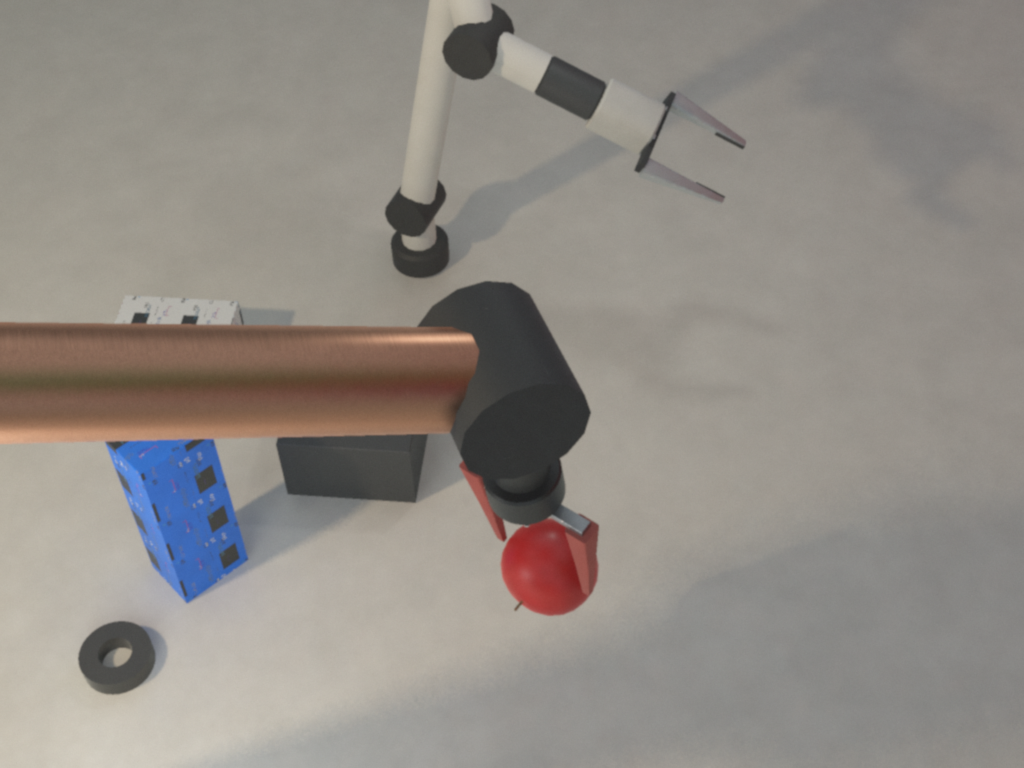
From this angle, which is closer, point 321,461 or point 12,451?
point 321,461

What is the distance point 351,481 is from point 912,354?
2.104 feet

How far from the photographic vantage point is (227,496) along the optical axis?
1.35 metres

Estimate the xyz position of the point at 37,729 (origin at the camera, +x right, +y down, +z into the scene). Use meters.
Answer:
(-0.439, 0.319, 1.320)

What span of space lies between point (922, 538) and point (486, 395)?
2.253ft

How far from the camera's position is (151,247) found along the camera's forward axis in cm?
174.1

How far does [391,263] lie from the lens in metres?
1.71

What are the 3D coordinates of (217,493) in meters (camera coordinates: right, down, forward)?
(-0.276, 0.103, 1.340)

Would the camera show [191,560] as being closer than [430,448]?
Yes

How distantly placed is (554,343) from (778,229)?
836 mm

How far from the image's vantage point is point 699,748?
4.239 ft

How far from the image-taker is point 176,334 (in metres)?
0.86

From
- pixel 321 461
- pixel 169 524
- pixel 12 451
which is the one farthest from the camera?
pixel 12 451

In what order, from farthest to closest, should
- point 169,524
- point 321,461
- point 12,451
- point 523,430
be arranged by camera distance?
point 12,451
point 321,461
point 169,524
point 523,430

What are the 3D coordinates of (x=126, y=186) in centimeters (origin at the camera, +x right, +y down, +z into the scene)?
(-49.0, -25.1, 181.6)

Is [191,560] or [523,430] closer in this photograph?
[523,430]

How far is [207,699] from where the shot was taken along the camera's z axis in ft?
4.38

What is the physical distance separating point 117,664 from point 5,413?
613 millimetres

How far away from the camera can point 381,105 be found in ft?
6.27

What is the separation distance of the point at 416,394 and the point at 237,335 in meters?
0.12

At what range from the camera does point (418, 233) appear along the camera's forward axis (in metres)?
1.64

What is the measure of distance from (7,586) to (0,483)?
0.13 metres

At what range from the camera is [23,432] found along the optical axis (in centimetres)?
82.5
